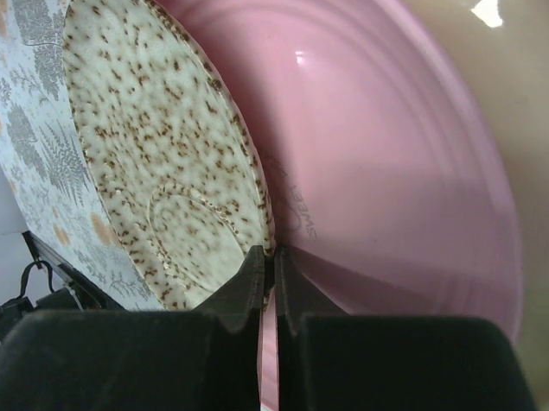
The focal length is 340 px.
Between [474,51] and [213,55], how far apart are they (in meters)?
0.092

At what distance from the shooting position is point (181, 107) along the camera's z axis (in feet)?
0.459

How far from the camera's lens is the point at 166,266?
0.209 meters

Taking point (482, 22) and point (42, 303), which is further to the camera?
point (42, 303)

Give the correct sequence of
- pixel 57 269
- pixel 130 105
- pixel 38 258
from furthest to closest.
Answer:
pixel 38 258 > pixel 57 269 > pixel 130 105

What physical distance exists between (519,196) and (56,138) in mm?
408

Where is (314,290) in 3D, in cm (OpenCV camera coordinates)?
(1.1, 2.3, 9.3)

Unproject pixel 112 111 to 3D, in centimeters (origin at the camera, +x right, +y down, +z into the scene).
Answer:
(-8.4, -4.9, 17.7)

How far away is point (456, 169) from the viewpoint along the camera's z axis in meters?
0.088

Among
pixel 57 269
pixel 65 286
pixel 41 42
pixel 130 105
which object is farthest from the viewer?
pixel 57 269

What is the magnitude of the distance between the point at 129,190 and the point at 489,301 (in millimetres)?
185

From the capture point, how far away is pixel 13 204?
0.716 m

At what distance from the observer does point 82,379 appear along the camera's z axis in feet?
0.100

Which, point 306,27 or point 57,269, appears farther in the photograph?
point 57,269

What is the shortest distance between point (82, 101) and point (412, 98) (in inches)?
7.12

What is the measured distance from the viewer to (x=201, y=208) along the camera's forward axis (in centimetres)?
15.9

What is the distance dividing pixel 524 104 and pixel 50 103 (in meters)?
0.383

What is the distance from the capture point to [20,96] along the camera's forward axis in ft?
1.296

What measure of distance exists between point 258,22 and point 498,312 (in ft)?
0.384

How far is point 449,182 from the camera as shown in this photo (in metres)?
0.091

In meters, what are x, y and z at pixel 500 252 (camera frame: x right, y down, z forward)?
(0.061, 0.013, 0.091)

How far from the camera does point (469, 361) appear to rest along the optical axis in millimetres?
31
